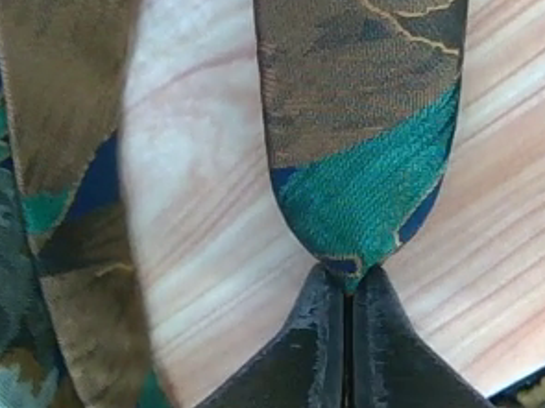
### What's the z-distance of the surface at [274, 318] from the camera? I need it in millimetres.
159 millimetres.

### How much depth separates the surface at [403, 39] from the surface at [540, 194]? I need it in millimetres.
21 millimetres.

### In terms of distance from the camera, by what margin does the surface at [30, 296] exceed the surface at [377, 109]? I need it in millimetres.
28 millimetres.

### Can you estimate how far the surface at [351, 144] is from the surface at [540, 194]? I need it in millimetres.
37 millimetres.

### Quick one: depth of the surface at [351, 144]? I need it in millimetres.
124 millimetres.

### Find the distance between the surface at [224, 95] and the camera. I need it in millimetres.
134 millimetres.

